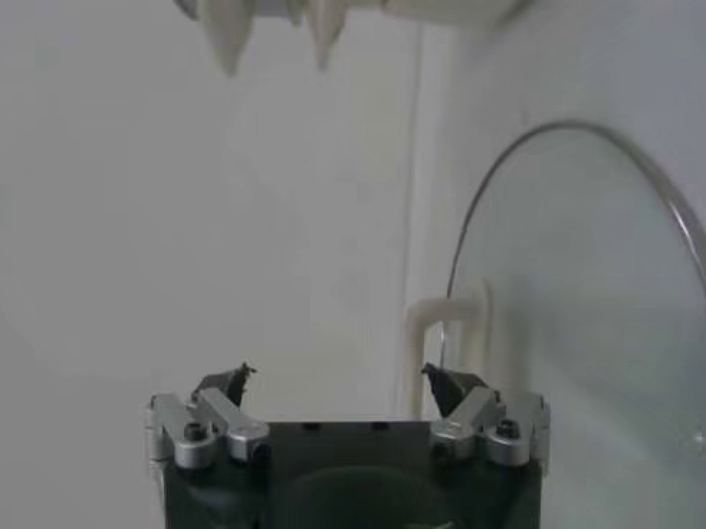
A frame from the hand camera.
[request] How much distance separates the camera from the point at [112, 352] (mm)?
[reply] 580 millimeters
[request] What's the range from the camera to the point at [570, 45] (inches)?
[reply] 9.7 inches
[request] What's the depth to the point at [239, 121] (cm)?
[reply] 57.2 centimeters
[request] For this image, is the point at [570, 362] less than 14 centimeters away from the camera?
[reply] no
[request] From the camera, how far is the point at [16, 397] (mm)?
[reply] 563 millimeters
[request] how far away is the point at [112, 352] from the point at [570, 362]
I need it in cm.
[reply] 54.1 centimeters
